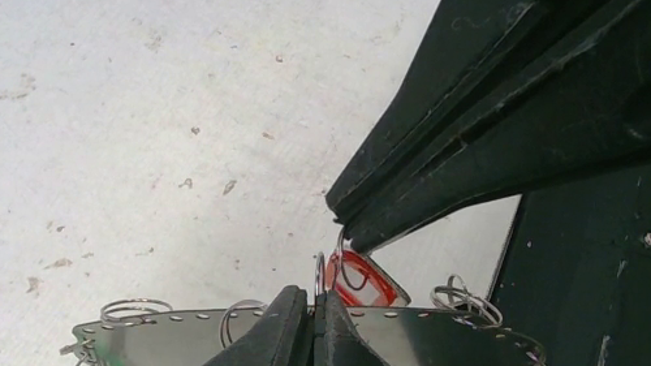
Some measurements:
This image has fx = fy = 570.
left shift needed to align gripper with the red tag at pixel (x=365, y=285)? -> No
